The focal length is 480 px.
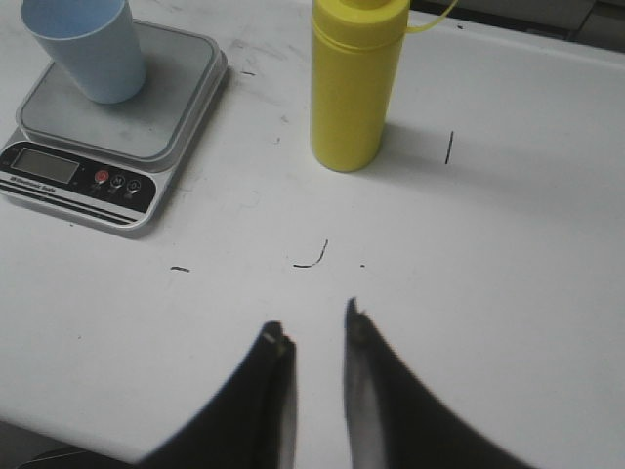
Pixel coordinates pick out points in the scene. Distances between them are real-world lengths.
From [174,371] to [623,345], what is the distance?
33.5 cm

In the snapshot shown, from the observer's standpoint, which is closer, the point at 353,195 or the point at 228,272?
the point at 228,272

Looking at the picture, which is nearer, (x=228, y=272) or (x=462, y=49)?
(x=228, y=272)

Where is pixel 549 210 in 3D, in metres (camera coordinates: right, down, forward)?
(0.205, -0.011, 0.415)

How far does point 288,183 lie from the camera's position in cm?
42.6

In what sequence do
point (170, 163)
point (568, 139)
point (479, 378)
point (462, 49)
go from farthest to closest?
point (462, 49)
point (568, 139)
point (170, 163)
point (479, 378)

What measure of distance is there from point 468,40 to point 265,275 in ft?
1.072

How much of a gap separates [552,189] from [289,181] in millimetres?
231

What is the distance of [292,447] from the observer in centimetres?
10.1

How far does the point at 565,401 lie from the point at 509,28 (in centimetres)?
37.5

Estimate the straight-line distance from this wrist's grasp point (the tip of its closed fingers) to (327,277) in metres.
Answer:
0.272

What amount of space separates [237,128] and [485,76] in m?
0.251

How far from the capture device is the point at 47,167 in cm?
40.6

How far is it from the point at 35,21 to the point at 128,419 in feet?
0.965

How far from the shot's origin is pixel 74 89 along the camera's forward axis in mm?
422

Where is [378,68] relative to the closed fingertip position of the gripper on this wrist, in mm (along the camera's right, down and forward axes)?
(42, -133, 200)

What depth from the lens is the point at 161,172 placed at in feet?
1.329

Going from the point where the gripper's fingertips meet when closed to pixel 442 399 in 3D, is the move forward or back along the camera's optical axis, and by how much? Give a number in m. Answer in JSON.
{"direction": "forward", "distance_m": 0.230}

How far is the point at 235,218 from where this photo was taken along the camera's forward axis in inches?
16.13

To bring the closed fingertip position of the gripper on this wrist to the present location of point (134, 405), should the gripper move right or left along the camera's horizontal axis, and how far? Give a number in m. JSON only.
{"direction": "left", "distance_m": 0.127}

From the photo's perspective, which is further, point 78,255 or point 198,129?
point 198,129

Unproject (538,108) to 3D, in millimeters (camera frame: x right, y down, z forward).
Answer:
(219, -109, 464)

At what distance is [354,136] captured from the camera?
15.08 inches

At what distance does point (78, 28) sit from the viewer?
0.383 metres

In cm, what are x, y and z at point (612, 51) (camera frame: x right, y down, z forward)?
(31.1, -17.6, 49.7)

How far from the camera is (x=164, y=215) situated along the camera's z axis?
1.344ft

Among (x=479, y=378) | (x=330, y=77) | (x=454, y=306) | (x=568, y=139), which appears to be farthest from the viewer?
(x=568, y=139)
